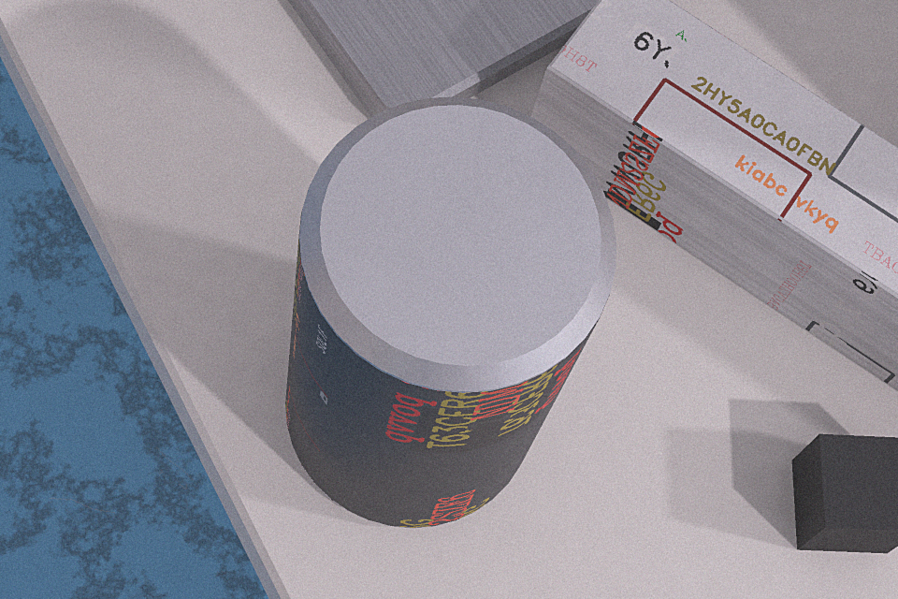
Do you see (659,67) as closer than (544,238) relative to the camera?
No

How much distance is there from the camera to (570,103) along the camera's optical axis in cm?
47.7

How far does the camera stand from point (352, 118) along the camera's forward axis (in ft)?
1.67

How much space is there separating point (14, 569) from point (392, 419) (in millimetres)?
762

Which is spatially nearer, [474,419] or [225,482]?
[474,419]

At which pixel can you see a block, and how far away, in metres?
[847, 494], 0.457 metres

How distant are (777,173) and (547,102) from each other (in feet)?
0.21

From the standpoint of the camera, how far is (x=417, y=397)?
0.36m

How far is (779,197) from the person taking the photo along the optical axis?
18.22 inches

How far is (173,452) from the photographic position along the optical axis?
1124 mm

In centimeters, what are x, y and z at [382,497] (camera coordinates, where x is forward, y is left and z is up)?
(43.9, 1.6, -4.9)

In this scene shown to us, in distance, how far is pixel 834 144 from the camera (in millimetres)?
470

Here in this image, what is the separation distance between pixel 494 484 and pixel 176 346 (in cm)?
9.6

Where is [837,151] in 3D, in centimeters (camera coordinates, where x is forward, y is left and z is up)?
(47.0, -10.2, 3.9)

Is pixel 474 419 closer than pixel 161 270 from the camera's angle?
Yes

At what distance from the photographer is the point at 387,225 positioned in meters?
0.36

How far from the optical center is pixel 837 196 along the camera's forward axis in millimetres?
465

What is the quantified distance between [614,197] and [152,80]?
5.31 inches
